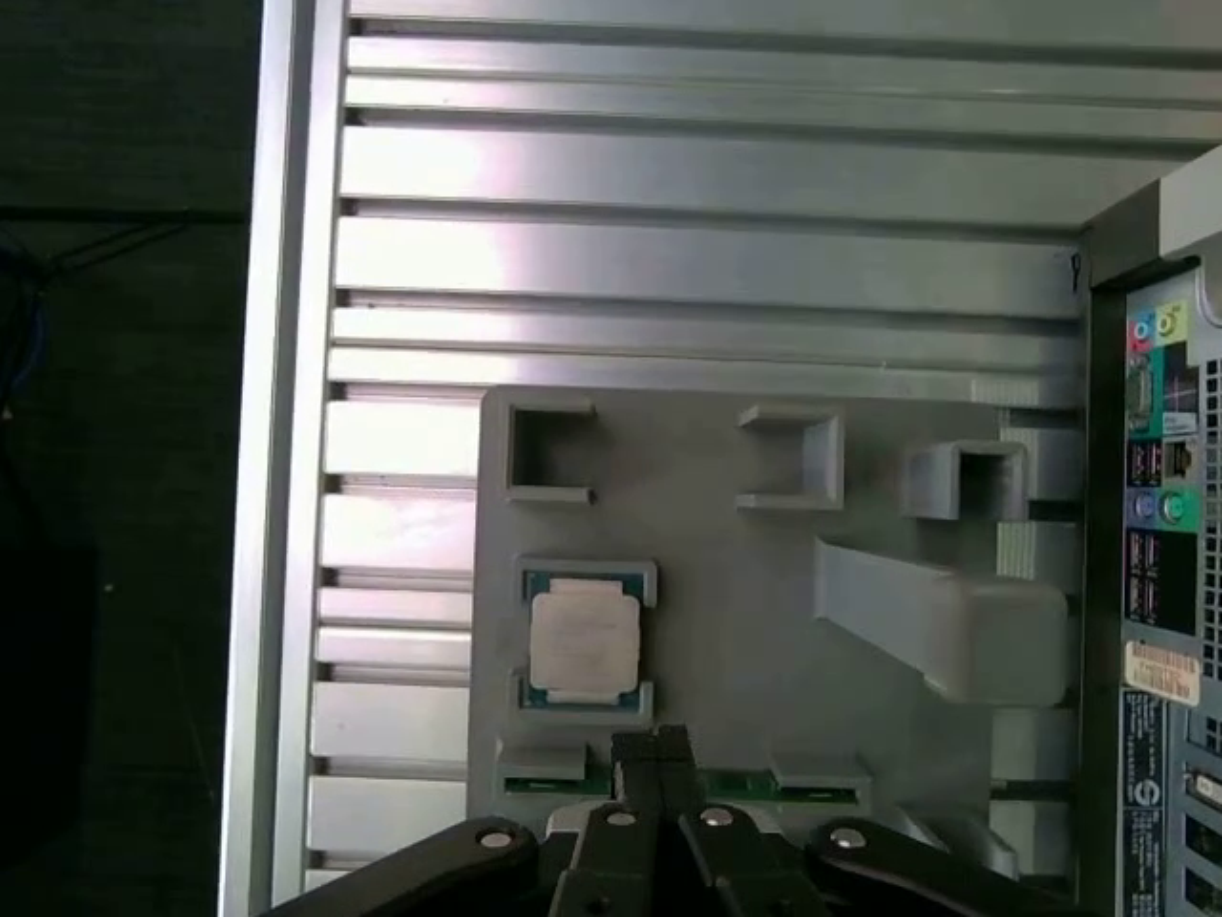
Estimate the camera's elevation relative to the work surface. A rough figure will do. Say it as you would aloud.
Thirty-two centimetres.
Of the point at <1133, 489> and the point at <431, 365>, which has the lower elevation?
The point at <431, 365>.
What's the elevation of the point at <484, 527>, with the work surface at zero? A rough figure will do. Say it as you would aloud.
Zero centimetres.
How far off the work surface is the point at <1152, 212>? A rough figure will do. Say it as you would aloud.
Five centimetres.
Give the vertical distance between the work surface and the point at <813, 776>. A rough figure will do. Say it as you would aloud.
Two centimetres.
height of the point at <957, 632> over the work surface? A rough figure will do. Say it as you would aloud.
Fourteen centimetres.
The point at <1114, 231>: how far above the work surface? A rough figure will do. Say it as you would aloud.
Three centimetres.
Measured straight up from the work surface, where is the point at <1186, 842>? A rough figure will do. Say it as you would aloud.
Two centimetres.
